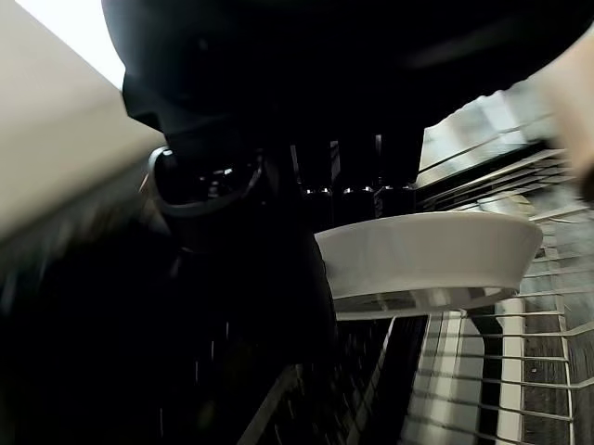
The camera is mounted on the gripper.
What's the depth of the surface at (476, 293) in this frame?
A: 5.9 in
B: 8.9 in
A
What's farther from the viewpoint: the surface at (504, 250) or the surface at (124, 26)?
A: the surface at (504, 250)
B: the surface at (124, 26)
A
How far do you reckon the surface at (363, 286) is from the surface at (465, 218)?
A: 1.9 in
B: 4.9 in
C: 1.1 in
D: 3.0 in
A
How far is it from the surface at (349, 256) over to the surface at (39, 273)?
A: 6.7 in
B: 14.5 in
C: 31.2 in
A
is the surface at (39, 273) behind the surface at (349, 256) depth-wise
A: Yes
B: No
A
Please compute the straight-line distance between the surface at (124, 26) and the surface at (476, 293).
A: 14.1 in
B: 6.9 in
C: 28.8 in
D: 3.3 in
B
